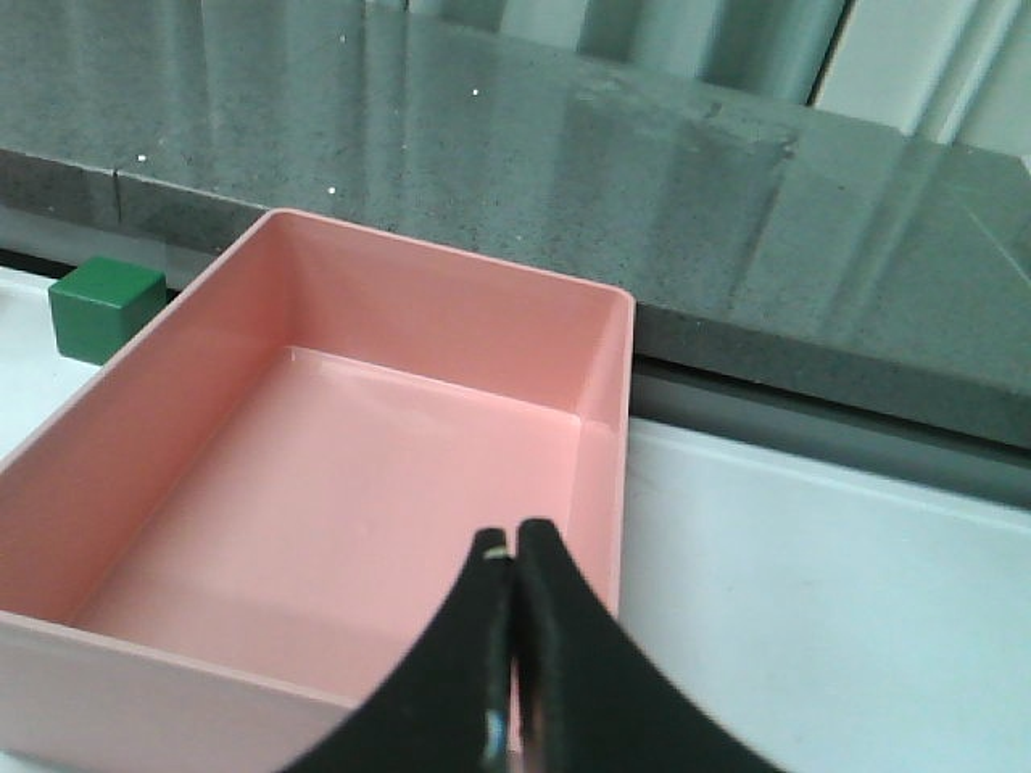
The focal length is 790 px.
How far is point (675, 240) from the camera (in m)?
0.611
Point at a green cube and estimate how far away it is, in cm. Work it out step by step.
Pixel: (102, 305)
Edge pixels: (57, 343), (139, 266)
Size in pixels = sqrt((139 - 57)**2 + (343 - 266)**2) = 112 px
True size ~ 6.9 cm
Distance from the camera = focal length * true size / size in pixels = 790 * 6.9 / 112 = 48.7 cm
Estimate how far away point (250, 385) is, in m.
0.509
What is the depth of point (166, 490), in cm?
42.4
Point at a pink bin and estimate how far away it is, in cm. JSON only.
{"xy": [237, 524], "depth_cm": 41.8}
